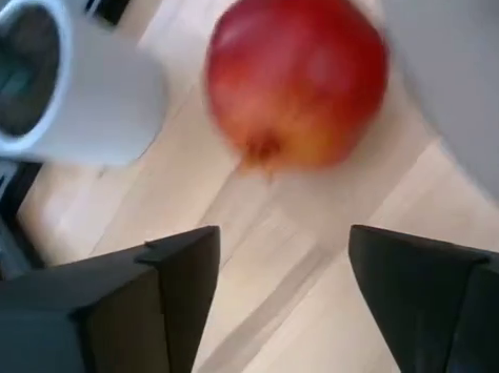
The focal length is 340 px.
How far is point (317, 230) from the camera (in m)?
0.186
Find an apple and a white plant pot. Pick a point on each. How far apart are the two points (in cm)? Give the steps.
Apple: at (296, 79), depth ~ 13.1 cm
White plant pot: at (70, 89), depth ~ 17.3 cm
Gap in the image plane ~ 11.0 cm
Depth gap = 17.3 - 13.1 = 4.2 cm
Total distance = sqrt(gap in the image plane**2 + depth gap**2) = sqrt(11.0**2 + 4.2**2) = 11.8 cm
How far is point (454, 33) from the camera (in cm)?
16.6
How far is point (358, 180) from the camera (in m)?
0.179
